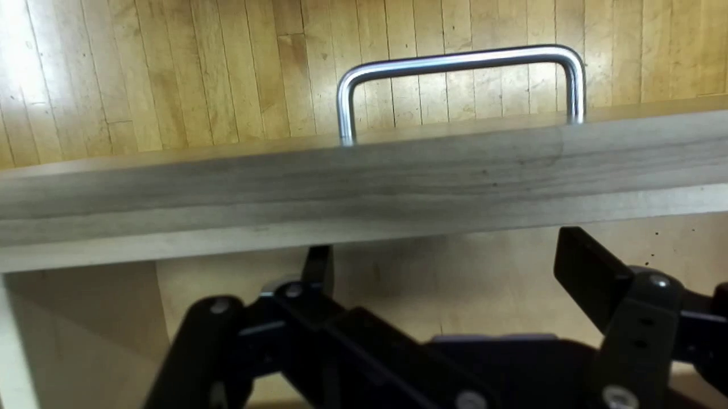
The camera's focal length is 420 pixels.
Prompt: depth of the point at <428, 80>
a. 88.4 centimetres
b. 54.9 centimetres
Response: a

Prompt: What's the depth of the point at <633, 342> in this frame?
a. 4.5 centimetres
b. 8.8 centimetres
Response: b

Prompt: I'd like the distance from the camera to the point at <60, 146>.
a. 58.7 centimetres
b. 93.2 centimetres
Response: b

Prompt: Out of the point at <163, 33> and the point at <19, 346>, which one is the farther away?
a. the point at <19, 346>
b. the point at <163, 33>
Response: b

Prompt: The point at <604, 320> — depth?
a. 27.6 centimetres
b. 58.2 centimetres
c. 6.2 centimetres
d. 13.1 centimetres
Response: d

Prompt: how far away is the point at <666, 374> from the camera in this shot
a. 7.8 centimetres
b. 12.8 centimetres
Response: a

Prompt: Not the pixel distance, the real one: how far is the point at <60, 146> from the point at <633, 342>?
a. 165.3 centimetres
b. 113.3 centimetres
Response: b

